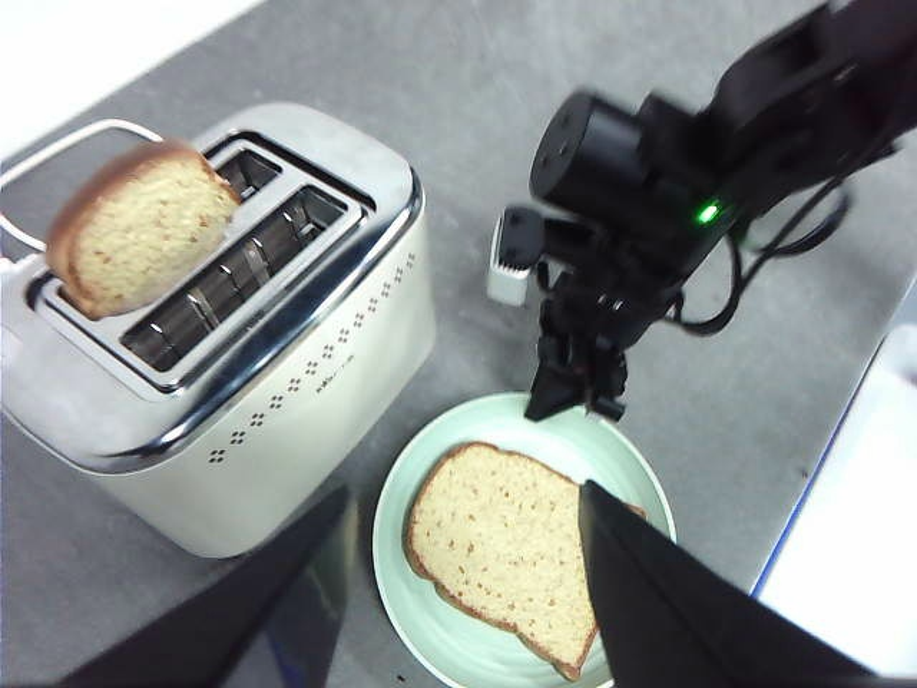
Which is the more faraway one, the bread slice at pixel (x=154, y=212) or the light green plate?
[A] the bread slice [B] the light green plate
[B]
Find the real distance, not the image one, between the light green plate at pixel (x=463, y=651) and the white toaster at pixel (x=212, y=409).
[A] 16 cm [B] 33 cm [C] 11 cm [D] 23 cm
[D]
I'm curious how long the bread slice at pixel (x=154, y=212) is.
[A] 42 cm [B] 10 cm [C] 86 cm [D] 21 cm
[B]
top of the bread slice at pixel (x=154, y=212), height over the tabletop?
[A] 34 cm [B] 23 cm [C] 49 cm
[B]
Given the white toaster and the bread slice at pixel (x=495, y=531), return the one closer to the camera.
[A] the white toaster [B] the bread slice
[A]
